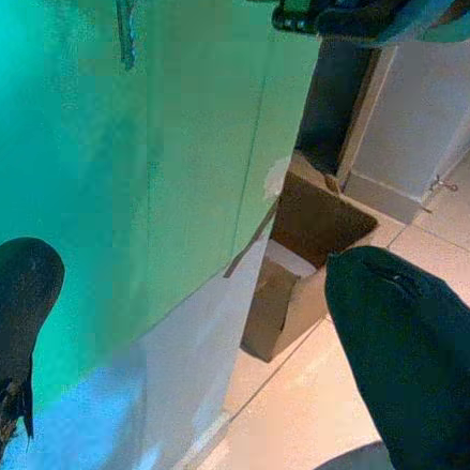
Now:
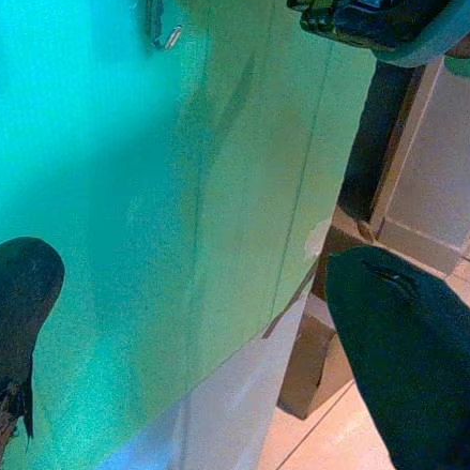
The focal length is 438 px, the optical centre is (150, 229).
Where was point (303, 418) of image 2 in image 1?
[268, 360]
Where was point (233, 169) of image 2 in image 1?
[186, 98]
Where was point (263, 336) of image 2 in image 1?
[224, 275]
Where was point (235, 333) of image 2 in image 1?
[194, 271]
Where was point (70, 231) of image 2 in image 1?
[12, 152]
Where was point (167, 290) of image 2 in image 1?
[121, 222]
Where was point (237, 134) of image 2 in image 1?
[188, 60]
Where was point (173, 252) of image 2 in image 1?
[126, 182]
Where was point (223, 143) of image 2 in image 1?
[173, 69]
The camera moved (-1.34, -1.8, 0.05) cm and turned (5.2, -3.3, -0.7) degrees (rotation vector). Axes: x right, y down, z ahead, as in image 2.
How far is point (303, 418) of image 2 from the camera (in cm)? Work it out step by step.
Same point in image 1: (268, 360)
Lens distortion: small
Corrected for the turn = (268, 360) rotated by (-5.2, 3.3, 0.7) degrees = (298, 409)
Shift in y = 409 - 418 = -9 px, too small to triangulate
Estimated depth ≈ 90.1 cm
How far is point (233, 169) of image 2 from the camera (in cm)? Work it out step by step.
Same point in image 1: (186, 98)
Lens distortion: small
Corrected for the turn = (186, 98) rotated by (-5.2, 3.3, 0.7) degrees = (212, 140)
Shift in y = 140 - 169 = -29 px
Pixels from centre = 140 - 229 = -89 px
Depth = (focal length · move down - pixels from centre · move ahead) / shift = (438 · (-1.8) - (-89) · 0.05) / (-29) = (-788.4 - (-4.45)) / (-29) = -783.95 / (-29) = 27.0 cm
